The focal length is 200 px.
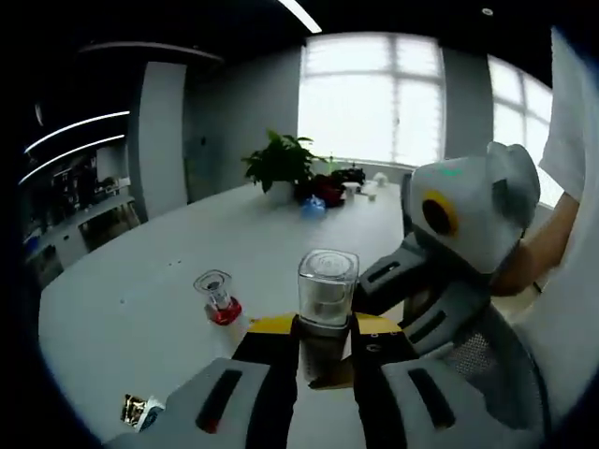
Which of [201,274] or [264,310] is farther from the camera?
[201,274]

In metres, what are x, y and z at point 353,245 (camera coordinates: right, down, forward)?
(0.105, 0.046, 0.607)

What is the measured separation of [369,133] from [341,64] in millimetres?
956

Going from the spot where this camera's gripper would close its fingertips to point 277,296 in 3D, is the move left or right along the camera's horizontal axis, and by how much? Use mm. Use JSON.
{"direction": "left", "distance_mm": 85}

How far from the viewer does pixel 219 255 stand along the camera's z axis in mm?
523

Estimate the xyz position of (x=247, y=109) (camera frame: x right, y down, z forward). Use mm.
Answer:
(-962, -1620, 2179)

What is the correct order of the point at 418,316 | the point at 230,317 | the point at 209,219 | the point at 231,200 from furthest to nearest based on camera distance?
the point at 231,200
the point at 209,219
the point at 230,317
the point at 418,316

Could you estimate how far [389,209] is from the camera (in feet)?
3.15

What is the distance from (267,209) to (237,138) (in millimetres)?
2056

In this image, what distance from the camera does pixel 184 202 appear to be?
2406mm

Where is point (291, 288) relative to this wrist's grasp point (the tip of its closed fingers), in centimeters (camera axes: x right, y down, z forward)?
(-5.8, 7.6, 29.3)

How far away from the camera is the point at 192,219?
31.12 inches

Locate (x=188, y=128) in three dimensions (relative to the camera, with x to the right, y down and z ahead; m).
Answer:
(-2.236, -1.745, 2.513)

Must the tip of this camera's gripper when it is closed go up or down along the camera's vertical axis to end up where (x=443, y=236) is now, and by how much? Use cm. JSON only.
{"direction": "up", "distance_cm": 4.7}

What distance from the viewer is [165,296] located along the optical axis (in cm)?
34.2

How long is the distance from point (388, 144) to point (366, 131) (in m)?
0.29

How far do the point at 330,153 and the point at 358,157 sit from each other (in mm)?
334

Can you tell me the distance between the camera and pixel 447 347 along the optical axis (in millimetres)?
81

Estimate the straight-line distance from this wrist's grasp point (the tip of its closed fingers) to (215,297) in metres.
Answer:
0.12

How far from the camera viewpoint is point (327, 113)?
201.2 centimetres

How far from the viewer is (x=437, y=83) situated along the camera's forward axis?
140.7cm

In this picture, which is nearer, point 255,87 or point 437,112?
point 437,112

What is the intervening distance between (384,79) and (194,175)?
3129 mm

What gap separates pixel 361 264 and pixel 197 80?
3.83 metres

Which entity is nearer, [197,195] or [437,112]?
[437,112]

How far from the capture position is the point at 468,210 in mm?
74

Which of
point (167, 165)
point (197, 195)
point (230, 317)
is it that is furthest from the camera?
point (197, 195)
